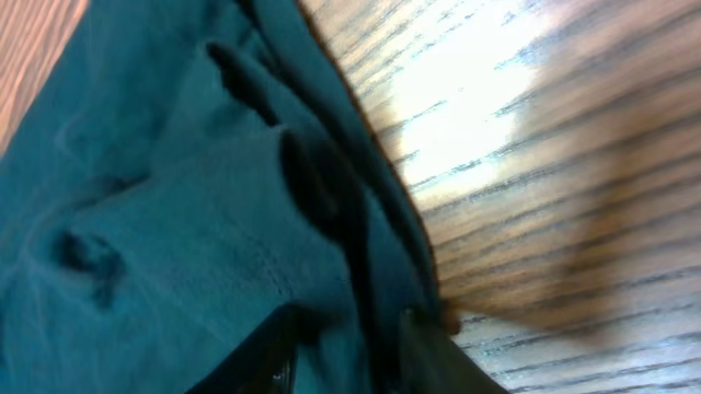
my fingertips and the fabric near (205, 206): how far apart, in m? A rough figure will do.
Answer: 0.06 meters.
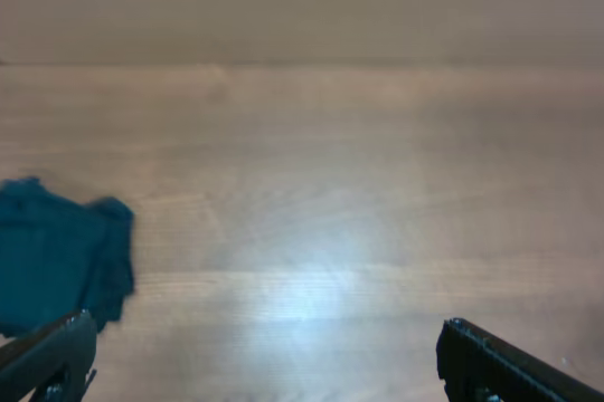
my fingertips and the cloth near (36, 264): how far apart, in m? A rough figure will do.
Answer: 0.44 meters.
